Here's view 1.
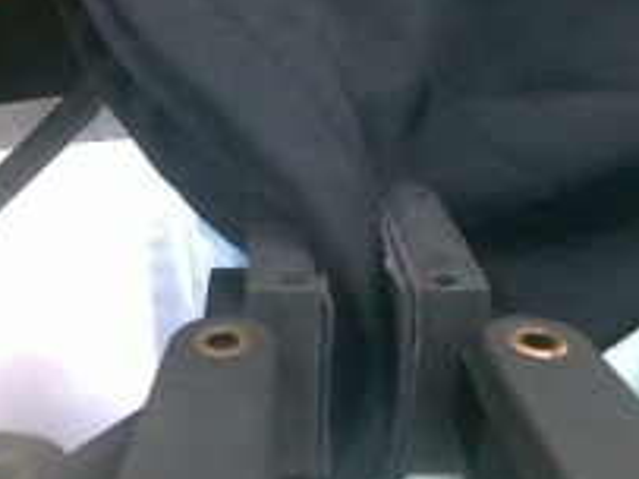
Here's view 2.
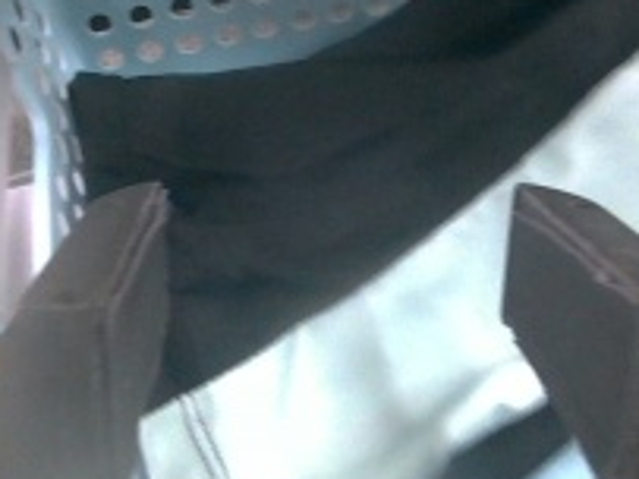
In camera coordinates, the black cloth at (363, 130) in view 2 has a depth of 8 inches.
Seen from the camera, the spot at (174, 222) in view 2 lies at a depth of 8 inches.
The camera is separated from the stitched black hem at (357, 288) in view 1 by 4 inches.
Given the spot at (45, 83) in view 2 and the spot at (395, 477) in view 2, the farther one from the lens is the spot at (45, 83) in view 2.
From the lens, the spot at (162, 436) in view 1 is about 2 inches away.
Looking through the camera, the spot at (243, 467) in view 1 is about 2 inches away.
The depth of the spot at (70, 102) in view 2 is 9 inches.
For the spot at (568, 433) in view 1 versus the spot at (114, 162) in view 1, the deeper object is the spot at (114, 162) in view 1.
